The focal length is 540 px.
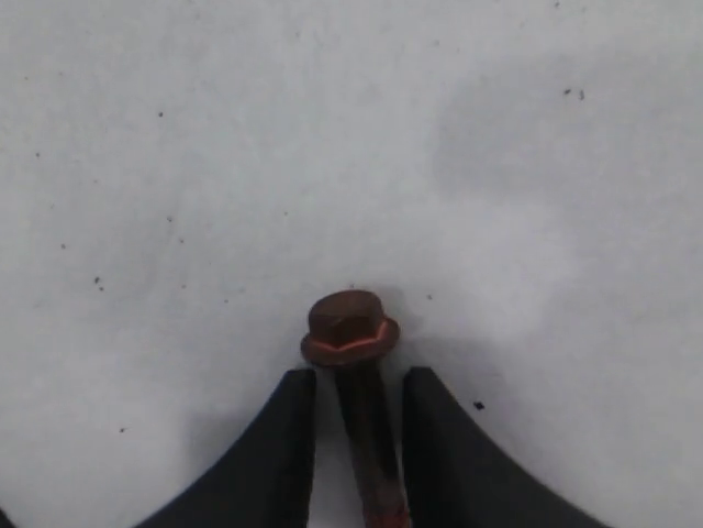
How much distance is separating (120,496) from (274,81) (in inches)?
4.14

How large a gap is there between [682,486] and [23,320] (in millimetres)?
156

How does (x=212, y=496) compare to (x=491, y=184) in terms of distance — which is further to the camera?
(x=491, y=184)

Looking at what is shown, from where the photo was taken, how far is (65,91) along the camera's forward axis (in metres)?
0.111

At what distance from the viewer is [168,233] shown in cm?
11.7

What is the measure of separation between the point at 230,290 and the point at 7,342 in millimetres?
54

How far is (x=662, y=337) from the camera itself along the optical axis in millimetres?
117

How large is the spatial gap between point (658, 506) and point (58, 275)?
0.147 m

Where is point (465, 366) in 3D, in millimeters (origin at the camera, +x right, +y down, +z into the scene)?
(24, 29, 120)

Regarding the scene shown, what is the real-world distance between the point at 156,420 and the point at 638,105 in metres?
0.125

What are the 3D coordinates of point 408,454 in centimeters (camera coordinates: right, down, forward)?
(0.8, 3.6, 8.9)

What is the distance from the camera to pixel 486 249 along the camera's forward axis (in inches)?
4.50

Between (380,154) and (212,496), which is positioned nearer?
(212,496)

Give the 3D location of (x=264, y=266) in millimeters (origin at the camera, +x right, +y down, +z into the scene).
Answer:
(-20, 6, 117)

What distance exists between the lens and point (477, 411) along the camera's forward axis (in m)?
0.122

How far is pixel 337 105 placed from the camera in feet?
0.359

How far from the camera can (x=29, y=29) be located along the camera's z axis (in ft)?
0.357

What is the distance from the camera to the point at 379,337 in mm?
105

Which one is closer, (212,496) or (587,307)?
(212,496)

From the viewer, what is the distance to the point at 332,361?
103 mm

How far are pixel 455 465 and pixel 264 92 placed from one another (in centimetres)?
7.8
